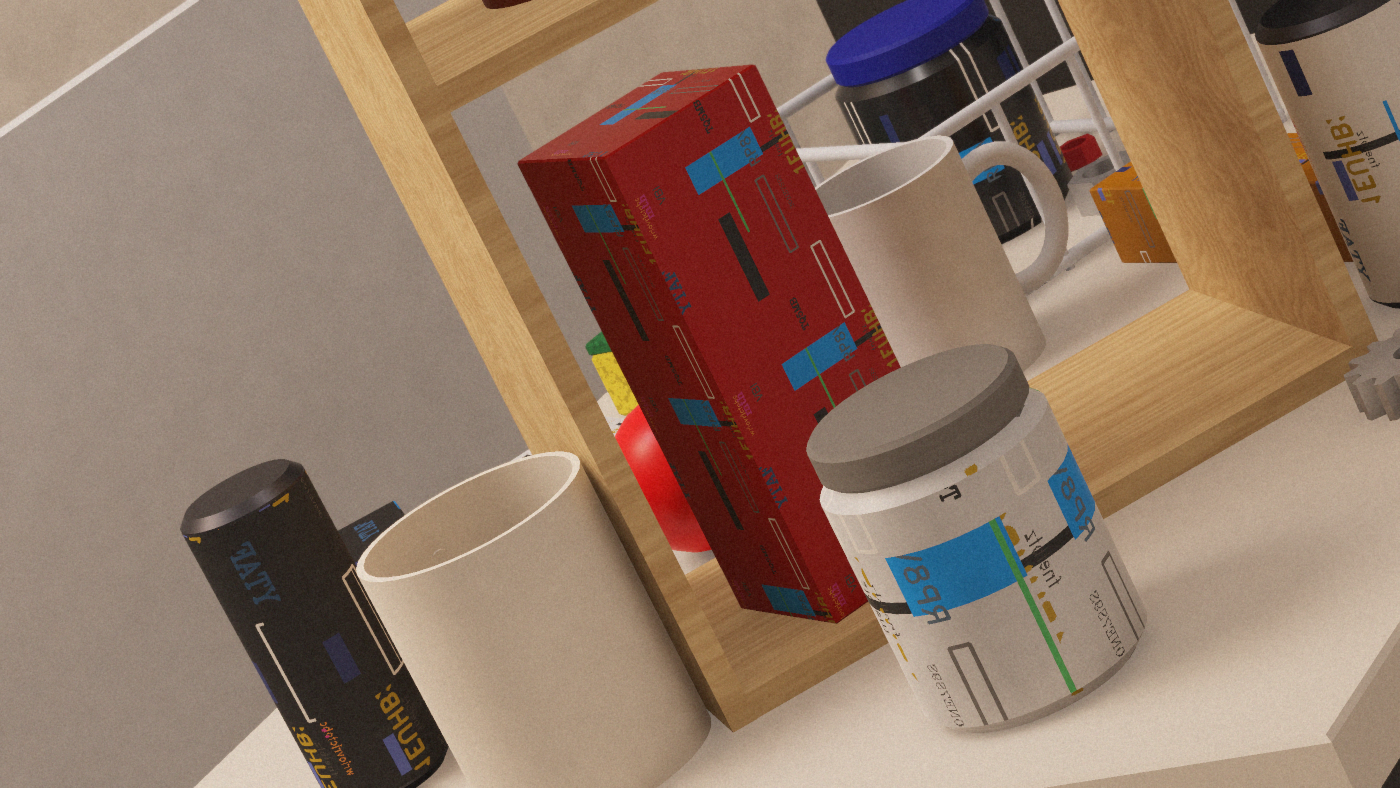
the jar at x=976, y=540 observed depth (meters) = 1.3
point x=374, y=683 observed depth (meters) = 1.5
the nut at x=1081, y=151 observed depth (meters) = 1.9
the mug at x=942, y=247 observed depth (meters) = 1.6
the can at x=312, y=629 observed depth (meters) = 1.5
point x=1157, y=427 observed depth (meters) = 1.4
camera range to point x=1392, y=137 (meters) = 1.4
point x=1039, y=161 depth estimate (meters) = 1.6
